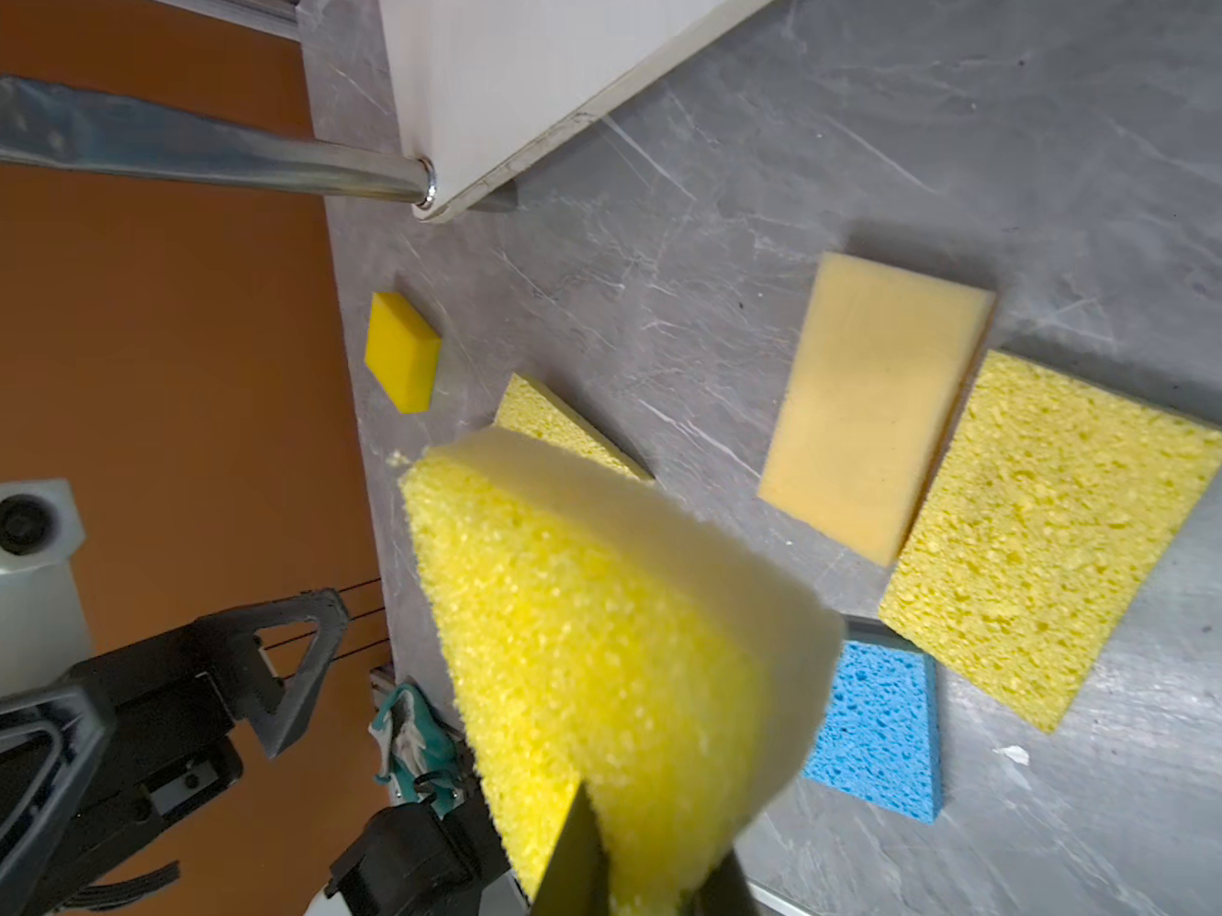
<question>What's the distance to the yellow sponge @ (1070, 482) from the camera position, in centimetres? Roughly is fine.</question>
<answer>about 22 cm</answer>
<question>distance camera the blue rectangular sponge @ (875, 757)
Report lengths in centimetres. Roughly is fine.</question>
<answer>about 29 cm</answer>
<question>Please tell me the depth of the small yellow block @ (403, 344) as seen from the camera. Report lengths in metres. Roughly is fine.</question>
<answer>about 0.54 m</answer>
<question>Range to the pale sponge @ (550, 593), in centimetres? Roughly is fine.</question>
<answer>about 8 cm</answer>
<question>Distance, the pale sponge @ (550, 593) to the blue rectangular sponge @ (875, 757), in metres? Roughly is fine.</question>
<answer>about 0.28 m</answer>
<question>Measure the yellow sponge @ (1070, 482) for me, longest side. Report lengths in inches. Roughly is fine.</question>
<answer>about 5 in</answer>
